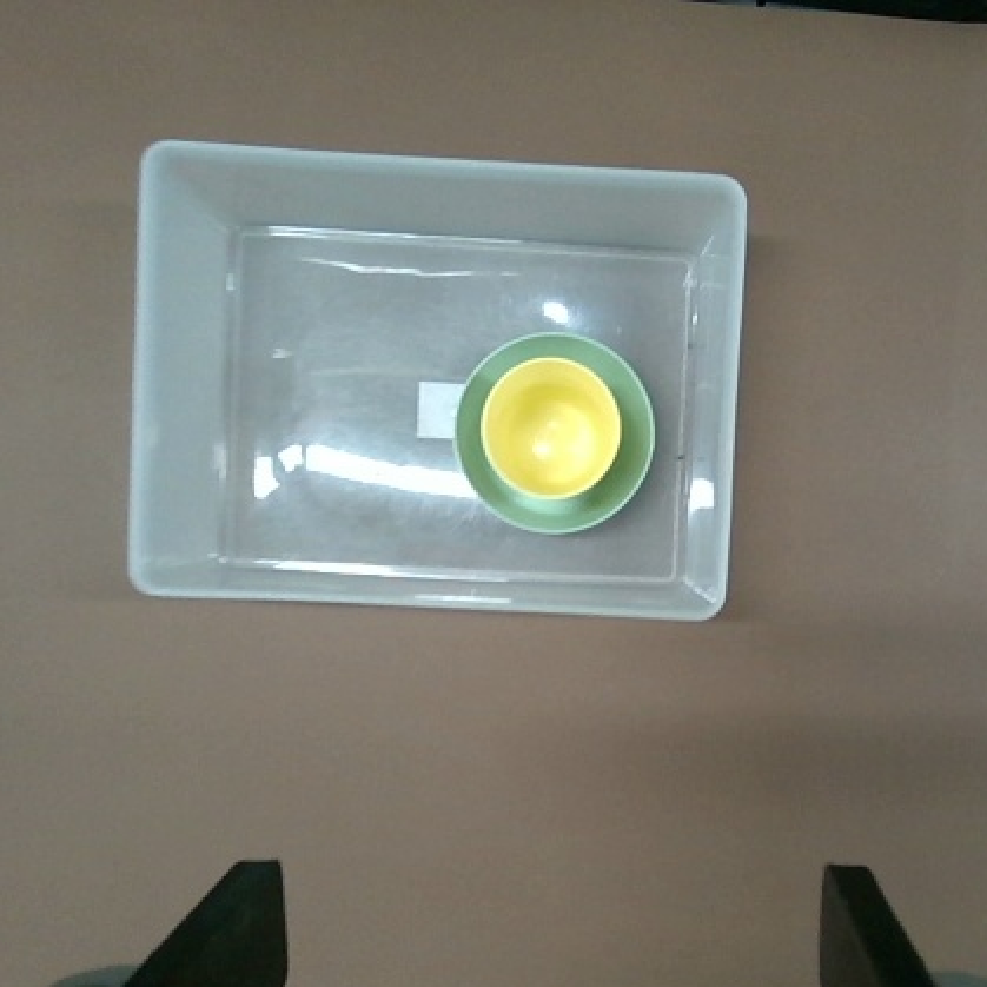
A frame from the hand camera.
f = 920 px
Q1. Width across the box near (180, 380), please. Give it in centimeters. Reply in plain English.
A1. In reality, the box near (180, 380) is 32.2 centimeters wide.

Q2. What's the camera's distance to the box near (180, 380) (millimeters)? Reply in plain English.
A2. Measured from the camera, the box near (180, 380) is 517 millimeters away.

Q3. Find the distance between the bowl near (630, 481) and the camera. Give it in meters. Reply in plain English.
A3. Looking through the camera, the bowl near (630, 481) is about 0.554 meters away.

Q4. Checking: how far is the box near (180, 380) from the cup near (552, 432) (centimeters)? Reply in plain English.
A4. Measured point to point, the box near (180, 380) and the cup near (552, 432) are 21.4 centimeters apart.

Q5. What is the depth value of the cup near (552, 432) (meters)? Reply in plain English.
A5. The camera is separated from the cup near (552, 432) by 0.545 meters.

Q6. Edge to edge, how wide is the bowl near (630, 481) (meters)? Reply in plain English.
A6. The breadth of the bowl near (630, 481) is about 0.120 meters.

